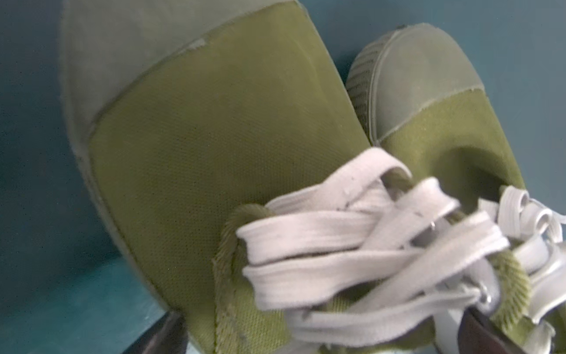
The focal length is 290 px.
**Question:** How much farther away does the point at (98, 286) sit than the point at (212, 182)?
**Answer:** The point at (98, 286) is 0.028 m farther back.

**Question:** How much farther away does the point at (351, 54) sit than the point at (489, 338)?
**Answer:** The point at (351, 54) is 0.083 m farther back.

**Question:** distance from the point at (206, 63) to the point at (489, 338)?
**Answer:** Somewhere around 0.111 m.

